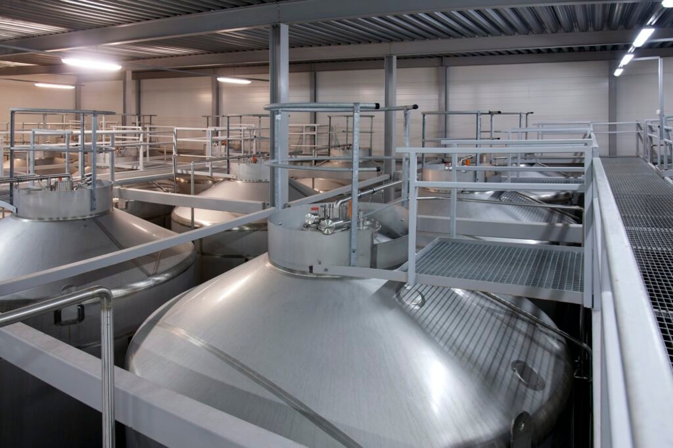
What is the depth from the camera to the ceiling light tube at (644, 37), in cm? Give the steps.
Opposite edges: (650, 27), (634, 47)
True size across the view ~ 28.4 cm
Apparent size = sqrt((650 - 634)**2 + (47 - 27)**2) = 26 px
Focal length ~ 560 px
Depth = focal length * true size / apparent size = 560 * 28.4 / 26 = 611.7 cm
